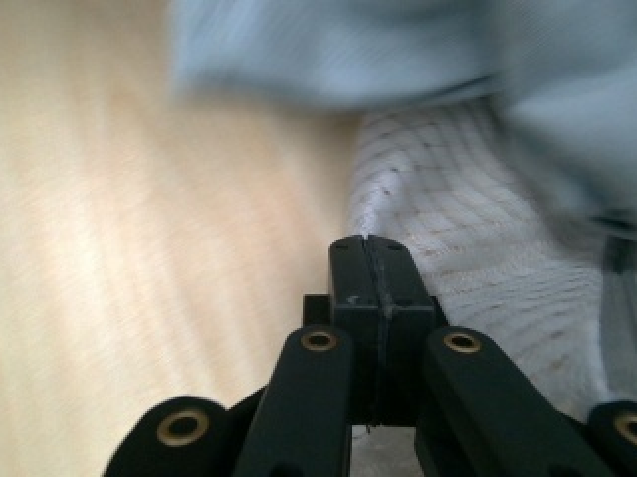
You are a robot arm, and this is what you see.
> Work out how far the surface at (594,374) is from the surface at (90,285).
0.124 metres
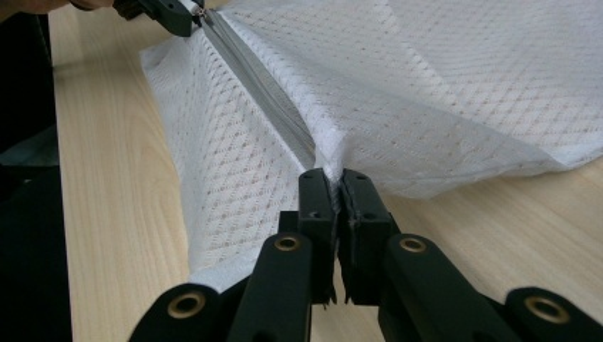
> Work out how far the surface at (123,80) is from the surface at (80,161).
0.092 metres
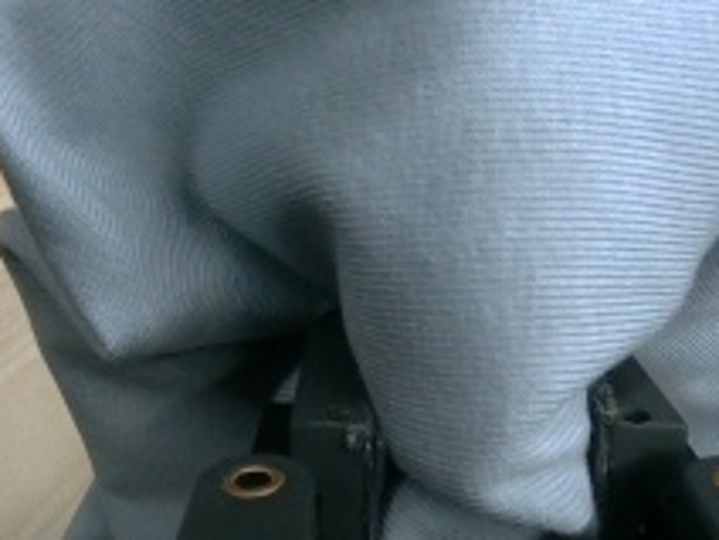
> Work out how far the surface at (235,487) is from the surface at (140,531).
0.059 metres
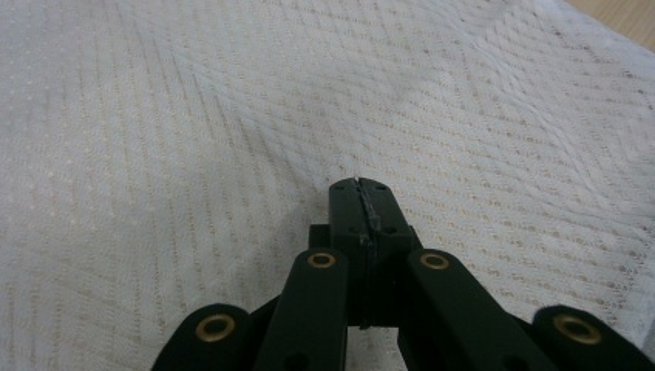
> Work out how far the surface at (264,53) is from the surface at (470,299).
0.120 metres
